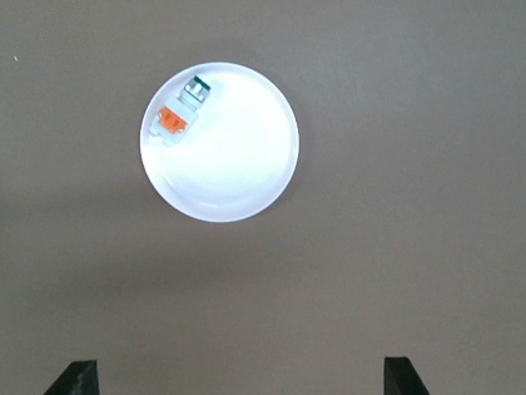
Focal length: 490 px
What's the approach distance from the fingertips to the plate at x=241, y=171? Answer in inches. Return JSON. Answer: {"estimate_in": 16.5}
sideways and vertical correction to aim the gripper at the plate? Answer in inches. Return JSON. Count right and up as positive. Answer: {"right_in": -0.9, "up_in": 1.4}
